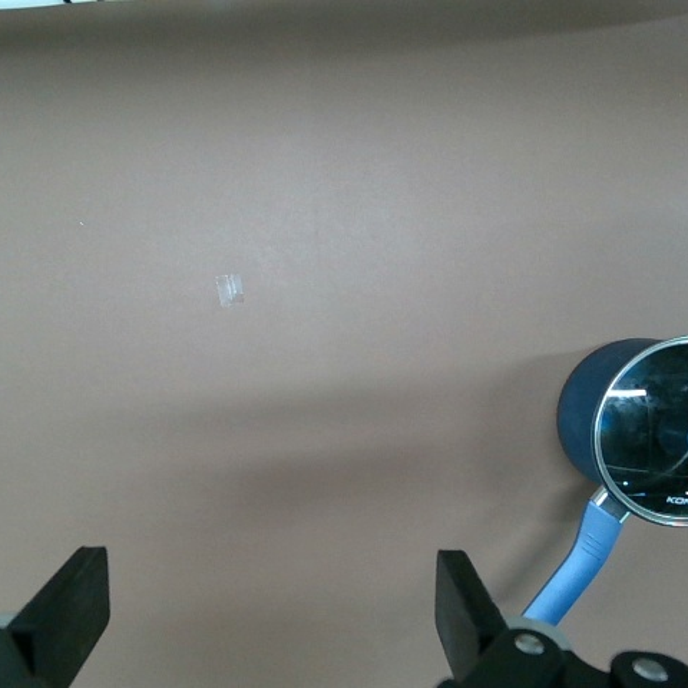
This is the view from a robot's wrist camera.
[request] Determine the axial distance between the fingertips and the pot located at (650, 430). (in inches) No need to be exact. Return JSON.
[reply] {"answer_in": 12}
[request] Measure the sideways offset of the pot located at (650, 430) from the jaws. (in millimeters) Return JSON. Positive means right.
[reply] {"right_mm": 308}
